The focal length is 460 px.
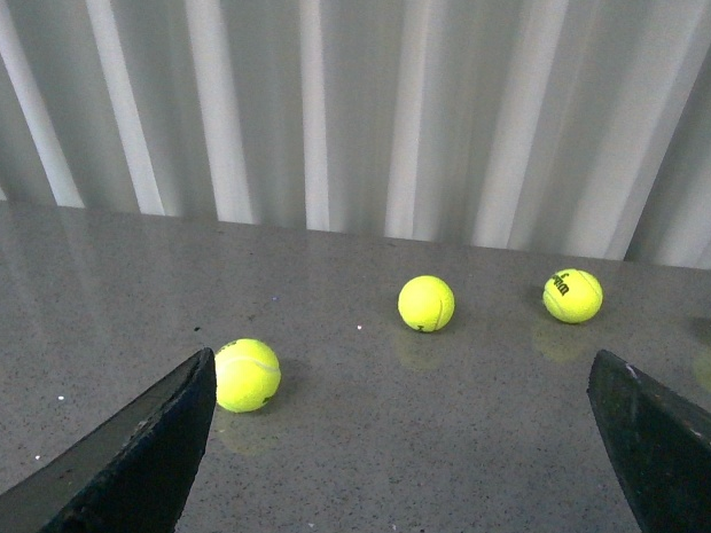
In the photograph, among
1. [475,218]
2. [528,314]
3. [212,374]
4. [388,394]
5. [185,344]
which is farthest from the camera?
[475,218]

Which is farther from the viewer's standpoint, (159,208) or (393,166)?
(159,208)

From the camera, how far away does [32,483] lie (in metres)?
0.063

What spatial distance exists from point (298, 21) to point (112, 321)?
0.453 m

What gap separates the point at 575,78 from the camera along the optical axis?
24.37 inches

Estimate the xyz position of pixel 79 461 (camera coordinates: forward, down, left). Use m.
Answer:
(0.066, 0.029, 0.040)

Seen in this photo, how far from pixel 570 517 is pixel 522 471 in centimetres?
4.8

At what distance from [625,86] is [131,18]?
0.681 m

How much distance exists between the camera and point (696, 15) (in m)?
0.549

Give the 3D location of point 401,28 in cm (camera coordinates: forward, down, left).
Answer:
(60.5, -31.5, -6.1)

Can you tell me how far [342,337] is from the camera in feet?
1.758

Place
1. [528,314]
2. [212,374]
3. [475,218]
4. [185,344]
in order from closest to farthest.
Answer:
[212,374] → [185,344] → [528,314] → [475,218]

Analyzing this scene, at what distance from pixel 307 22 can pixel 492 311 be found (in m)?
0.453

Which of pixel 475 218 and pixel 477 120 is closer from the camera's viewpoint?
pixel 477 120

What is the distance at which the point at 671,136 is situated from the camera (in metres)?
0.632

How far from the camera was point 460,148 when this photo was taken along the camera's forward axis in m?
0.685

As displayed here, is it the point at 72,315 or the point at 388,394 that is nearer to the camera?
the point at 388,394

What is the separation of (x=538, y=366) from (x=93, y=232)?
0.687 meters

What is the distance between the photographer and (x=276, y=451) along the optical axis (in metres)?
0.396

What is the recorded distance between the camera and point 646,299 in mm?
645

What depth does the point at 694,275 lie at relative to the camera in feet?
2.338

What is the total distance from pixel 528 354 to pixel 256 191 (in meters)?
0.488

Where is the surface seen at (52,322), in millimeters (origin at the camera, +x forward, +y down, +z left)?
(532, 66, 355)
